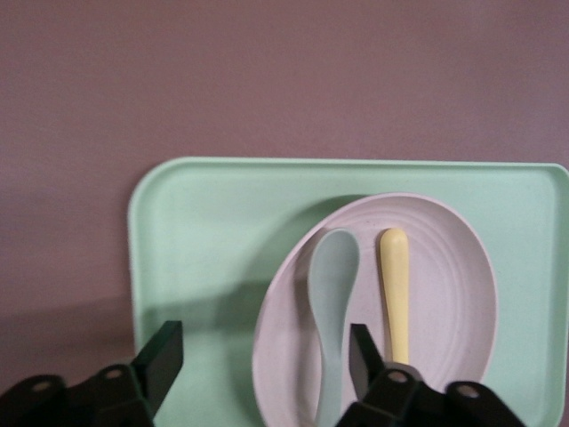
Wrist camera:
A string stretched from the plate at (x=444, y=286) to the spoon at (x=330, y=293) would measure 0.11 m.
Comparing the plate at (x=444, y=286) with the spoon at (x=330, y=293), the object at greater depth is the plate.
The distance from the camera to the surface at (x=109, y=284) is 0.20 m.
From the look of it, the tray at (x=204, y=240) is 0.21 m from the camera.
Of the surface at (x=549, y=313) and the surface at (x=95, y=318), the one sitting further away is the surface at (x=549, y=313).
The distance between the camera and the surface at (x=56, y=383) comes out to 0.10 m.
